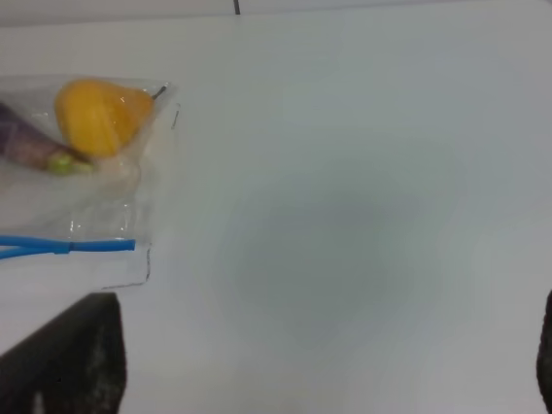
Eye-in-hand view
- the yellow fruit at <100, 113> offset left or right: 0.175m to the left
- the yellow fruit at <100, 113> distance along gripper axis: 0.374m
